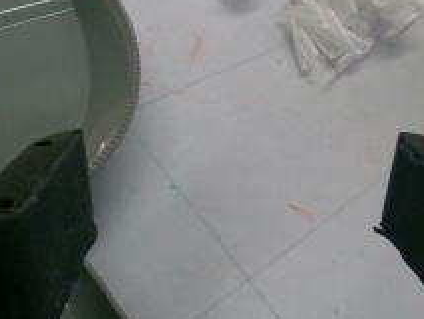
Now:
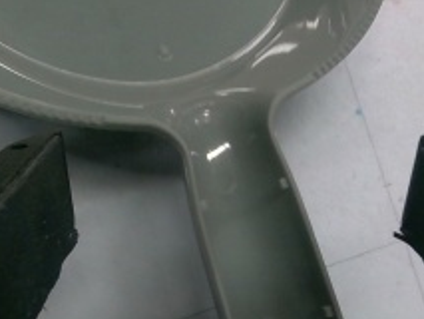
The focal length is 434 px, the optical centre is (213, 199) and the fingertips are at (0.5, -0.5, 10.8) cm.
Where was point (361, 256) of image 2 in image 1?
[212, 309]
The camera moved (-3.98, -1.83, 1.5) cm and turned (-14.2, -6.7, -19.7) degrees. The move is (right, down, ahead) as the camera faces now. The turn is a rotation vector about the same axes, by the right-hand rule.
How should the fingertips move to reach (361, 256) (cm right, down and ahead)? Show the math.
Match in image 1: (212, 309)
Lens distortion: small
Without the rotation = (212, 309) rotated by (14.2, 6.7, 19.7) degrees = (243, 203)
Parallax in x = 243 − 361 = -118 px
Pixels from centre = 243 − 213 = 30 px
Depth = (focal length × move right − pixels from centre × move ahead) / parallax = (434 × (-3.98) − 30 × 1.5) / (-118) = (-1727.32 − 45) / (-118) = -1772.32 / (-118) = 15.0 cm
Right of the camera = (x − centre x) × depth / focal length = (361 − 213) × 15.0 / 434 = 5.1 cm
Down from the camera = (y − centre y) × depth / focal length = (256 − 199) × 15.0 / 434 = 2.0 cm
From the fingertips = (right, down, depth) − fingertips = (5.1, 2.0, 15.0) − (0.5, -0.5, 10.8) = (4.6, 2.5, 4.2) cm
Is that point where the fingertips would close? no
